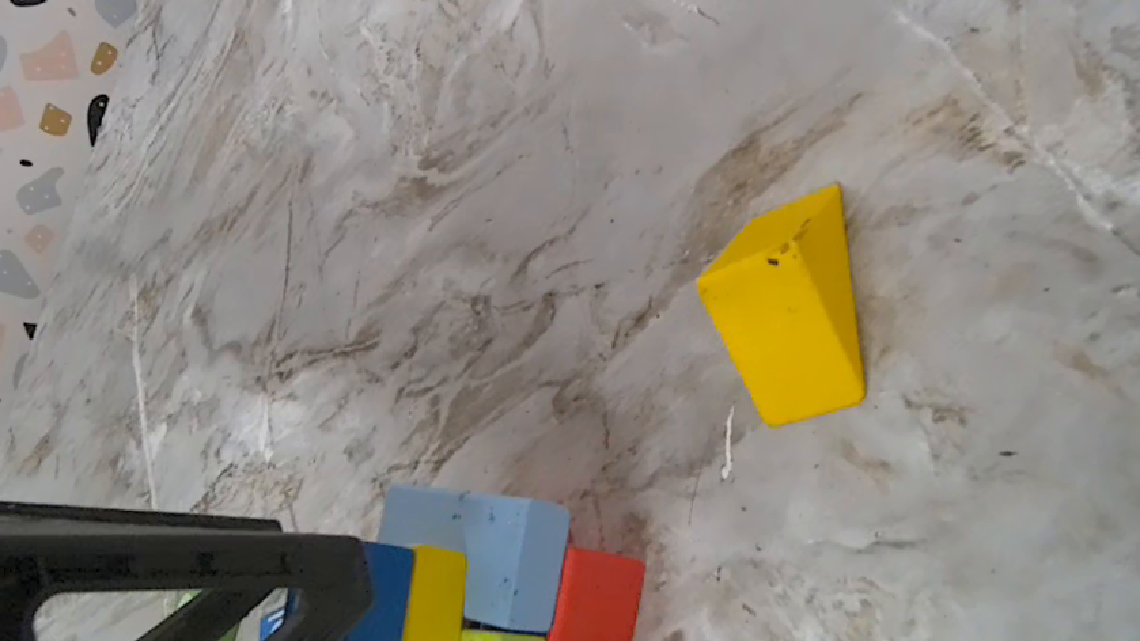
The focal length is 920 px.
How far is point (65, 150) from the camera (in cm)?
72.1
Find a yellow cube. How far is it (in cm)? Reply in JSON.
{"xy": [431, 636], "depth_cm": 21.7}
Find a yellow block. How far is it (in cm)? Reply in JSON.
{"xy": [775, 289], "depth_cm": 21.7}
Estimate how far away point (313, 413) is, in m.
0.381
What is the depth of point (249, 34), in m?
0.539
